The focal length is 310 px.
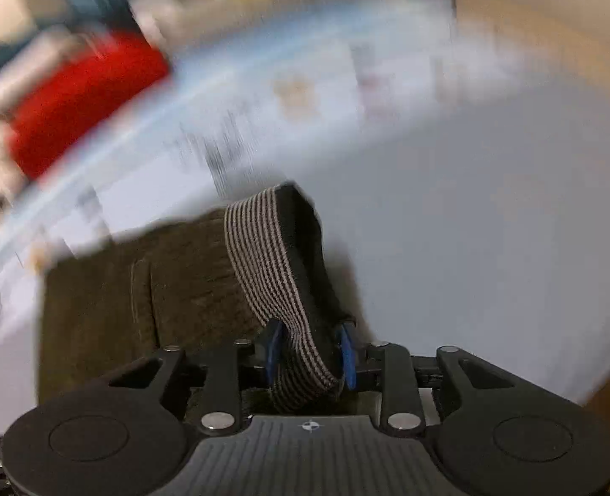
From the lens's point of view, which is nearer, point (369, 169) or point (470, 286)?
point (470, 286)

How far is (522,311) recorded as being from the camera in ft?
0.663

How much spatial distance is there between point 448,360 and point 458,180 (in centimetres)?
27.6

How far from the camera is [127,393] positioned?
61mm

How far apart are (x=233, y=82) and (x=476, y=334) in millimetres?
729

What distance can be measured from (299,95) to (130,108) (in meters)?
0.575

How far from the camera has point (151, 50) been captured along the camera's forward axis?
0.743 meters

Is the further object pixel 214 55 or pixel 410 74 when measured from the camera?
pixel 214 55

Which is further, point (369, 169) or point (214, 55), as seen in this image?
point (214, 55)

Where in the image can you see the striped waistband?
[272,276]

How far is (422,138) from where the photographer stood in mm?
366

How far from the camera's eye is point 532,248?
0.757 feet

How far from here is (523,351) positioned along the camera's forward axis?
0.184 meters

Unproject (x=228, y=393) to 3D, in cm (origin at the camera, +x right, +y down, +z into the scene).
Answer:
(-1.9, 3.5, 6.9)

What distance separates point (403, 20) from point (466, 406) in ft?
3.160

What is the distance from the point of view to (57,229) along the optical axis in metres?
0.539

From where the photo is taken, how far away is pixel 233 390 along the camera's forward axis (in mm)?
70

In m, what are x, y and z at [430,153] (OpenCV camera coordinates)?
(0.149, -0.113, 0.344)
